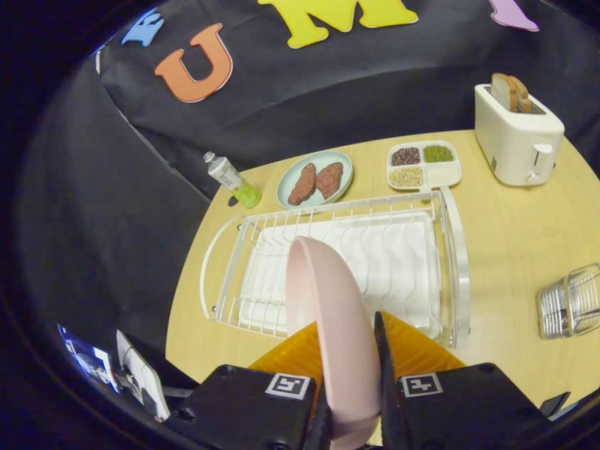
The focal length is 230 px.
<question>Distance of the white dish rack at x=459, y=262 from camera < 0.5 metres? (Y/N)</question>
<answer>Y</answer>
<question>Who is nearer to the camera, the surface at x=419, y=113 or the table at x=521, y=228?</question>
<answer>table at x=521, y=228</answer>
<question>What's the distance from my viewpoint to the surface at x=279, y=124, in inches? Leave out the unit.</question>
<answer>26.4</answer>
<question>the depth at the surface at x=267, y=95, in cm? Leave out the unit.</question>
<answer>57.3</answer>
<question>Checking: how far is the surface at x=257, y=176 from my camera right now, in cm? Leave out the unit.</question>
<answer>81.0</answer>
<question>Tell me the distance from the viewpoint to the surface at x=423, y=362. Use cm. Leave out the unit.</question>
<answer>7.0</answer>
